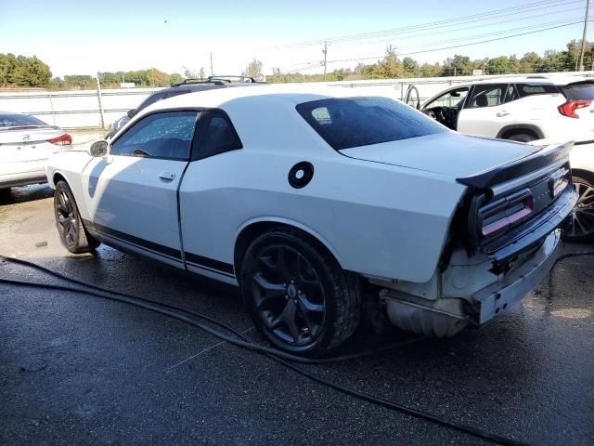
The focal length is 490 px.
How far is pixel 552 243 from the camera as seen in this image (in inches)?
121

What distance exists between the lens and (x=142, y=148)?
398 cm

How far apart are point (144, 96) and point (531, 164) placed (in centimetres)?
2646

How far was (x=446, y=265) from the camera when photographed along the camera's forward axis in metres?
2.36

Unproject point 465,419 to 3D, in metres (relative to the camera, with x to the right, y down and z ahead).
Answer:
(0.84, 0.97, 2.42)

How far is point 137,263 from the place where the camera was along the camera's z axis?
495 cm

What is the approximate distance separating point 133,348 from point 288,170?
5.18 feet

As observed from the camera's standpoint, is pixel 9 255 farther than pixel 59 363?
Yes

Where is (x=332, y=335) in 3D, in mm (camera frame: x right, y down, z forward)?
(204, 645, 2791)

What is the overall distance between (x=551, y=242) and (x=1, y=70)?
262 ft

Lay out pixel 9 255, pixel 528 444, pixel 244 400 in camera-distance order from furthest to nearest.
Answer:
pixel 9 255 > pixel 244 400 > pixel 528 444

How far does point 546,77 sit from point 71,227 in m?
7.02

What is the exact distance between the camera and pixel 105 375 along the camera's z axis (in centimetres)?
291

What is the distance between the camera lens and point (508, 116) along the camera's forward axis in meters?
7.30

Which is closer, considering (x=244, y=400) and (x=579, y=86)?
(x=244, y=400)

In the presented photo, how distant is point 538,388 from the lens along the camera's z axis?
2.64m

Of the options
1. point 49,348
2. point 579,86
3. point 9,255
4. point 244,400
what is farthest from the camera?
point 579,86

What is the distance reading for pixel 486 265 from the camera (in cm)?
249

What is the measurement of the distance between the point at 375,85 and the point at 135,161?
2229cm

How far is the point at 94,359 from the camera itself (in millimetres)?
3111

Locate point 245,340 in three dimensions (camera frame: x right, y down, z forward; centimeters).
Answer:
(-34, 78, 326)

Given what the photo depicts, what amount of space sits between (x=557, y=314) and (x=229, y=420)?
8.09 feet

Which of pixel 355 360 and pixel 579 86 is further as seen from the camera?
pixel 579 86
